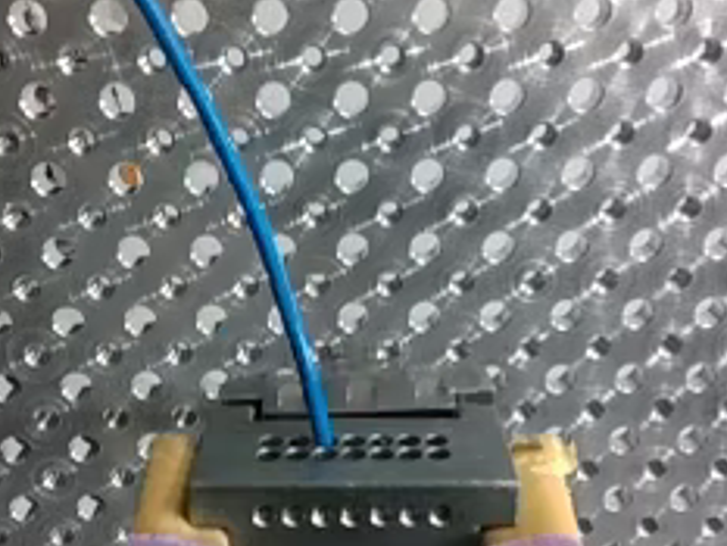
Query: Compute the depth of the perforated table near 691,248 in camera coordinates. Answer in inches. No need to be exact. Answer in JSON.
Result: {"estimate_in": 10}
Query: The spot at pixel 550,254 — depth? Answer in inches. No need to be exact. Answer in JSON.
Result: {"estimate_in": 10}
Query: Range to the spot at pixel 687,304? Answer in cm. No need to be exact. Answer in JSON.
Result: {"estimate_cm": 26}
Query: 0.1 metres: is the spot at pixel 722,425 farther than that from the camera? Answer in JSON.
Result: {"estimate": true}
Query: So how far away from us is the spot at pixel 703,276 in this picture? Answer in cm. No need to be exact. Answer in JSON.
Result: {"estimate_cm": 26}
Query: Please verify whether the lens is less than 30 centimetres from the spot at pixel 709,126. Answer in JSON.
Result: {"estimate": true}
